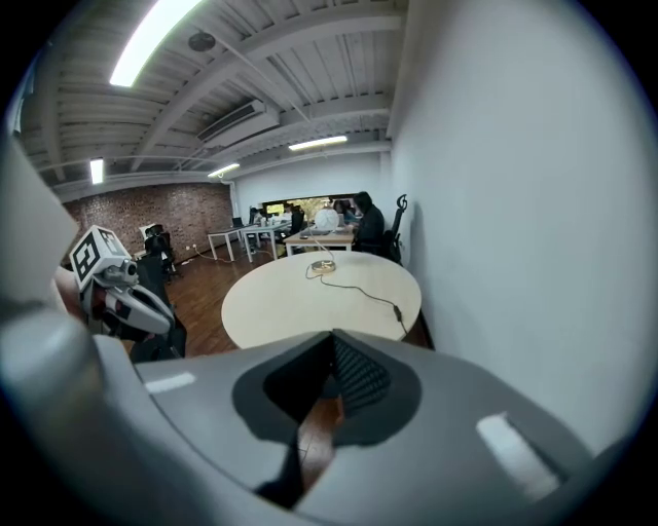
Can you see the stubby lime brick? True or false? false
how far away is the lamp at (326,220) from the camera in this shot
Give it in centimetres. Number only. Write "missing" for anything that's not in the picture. 76.1
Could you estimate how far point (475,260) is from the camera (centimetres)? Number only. 60.3
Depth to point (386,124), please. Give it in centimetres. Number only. 279.2
